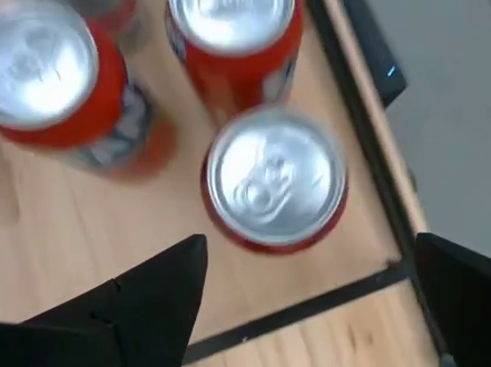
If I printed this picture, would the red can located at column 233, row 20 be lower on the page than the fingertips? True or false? false
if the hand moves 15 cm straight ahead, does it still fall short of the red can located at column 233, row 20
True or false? false
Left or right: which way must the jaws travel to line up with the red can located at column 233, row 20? left
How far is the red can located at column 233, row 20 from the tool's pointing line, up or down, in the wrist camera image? 6.7 cm up
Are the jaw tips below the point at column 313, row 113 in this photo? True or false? true
